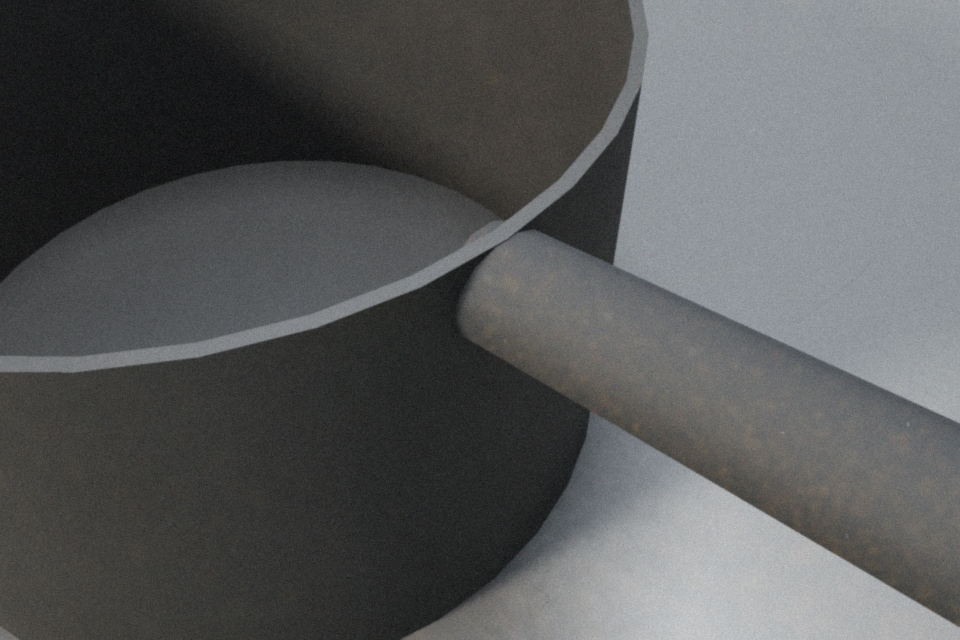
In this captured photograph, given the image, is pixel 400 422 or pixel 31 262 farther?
pixel 31 262

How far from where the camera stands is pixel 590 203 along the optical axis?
0.597 ft

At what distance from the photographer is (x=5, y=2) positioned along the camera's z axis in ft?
0.919

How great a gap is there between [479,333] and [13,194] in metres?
0.211

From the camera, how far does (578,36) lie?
0.252m

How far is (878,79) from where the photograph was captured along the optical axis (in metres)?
0.394

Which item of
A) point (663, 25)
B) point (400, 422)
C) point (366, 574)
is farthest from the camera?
point (663, 25)

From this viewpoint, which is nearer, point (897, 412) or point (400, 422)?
point (897, 412)

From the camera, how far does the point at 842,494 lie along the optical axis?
118mm

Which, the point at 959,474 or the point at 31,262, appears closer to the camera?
the point at 959,474

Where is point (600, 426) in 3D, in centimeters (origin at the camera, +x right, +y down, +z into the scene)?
(3.4, 3.0, 27.8)

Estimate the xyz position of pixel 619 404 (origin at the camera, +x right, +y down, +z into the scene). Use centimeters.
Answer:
(2.0, 1.2, 14.1)

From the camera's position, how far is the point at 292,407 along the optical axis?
15.9 cm

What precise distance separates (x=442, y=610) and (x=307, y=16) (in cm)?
18.9

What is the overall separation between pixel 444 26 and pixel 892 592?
0.656 feet

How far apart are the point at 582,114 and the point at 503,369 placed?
4.00 inches

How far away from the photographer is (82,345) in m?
0.295

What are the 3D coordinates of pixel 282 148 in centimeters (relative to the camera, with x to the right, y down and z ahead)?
(-7.0, -6.1, 35.2)

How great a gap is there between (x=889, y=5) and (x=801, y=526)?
1.231 feet

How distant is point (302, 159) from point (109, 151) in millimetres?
65

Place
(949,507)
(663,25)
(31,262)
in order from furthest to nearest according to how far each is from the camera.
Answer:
(663,25) > (31,262) > (949,507)

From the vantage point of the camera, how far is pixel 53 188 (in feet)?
1.049

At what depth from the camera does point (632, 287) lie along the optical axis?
0.147 metres
